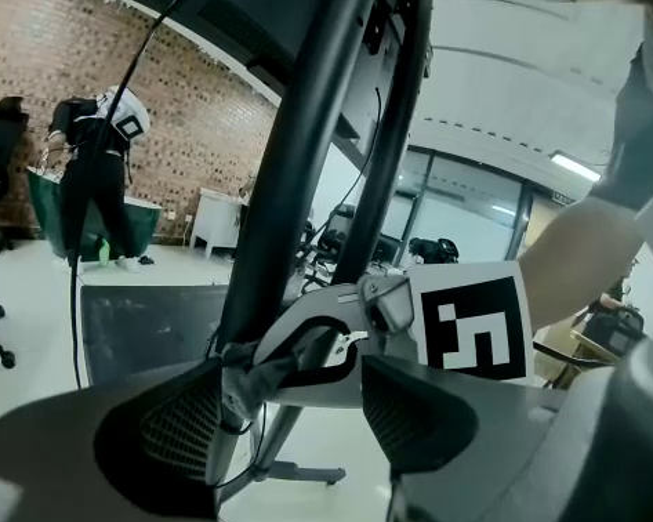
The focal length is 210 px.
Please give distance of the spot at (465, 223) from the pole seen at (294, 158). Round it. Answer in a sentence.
My estimate is 3.9 metres.
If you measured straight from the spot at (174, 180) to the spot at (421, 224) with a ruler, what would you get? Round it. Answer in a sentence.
That's roughly 3.8 metres.
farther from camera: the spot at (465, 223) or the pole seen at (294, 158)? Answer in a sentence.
The spot at (465, 223) lies farther out.
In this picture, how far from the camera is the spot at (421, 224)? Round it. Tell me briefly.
Looks like 3.5 metres.
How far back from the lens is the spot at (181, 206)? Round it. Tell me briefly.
2.3 metres or so.
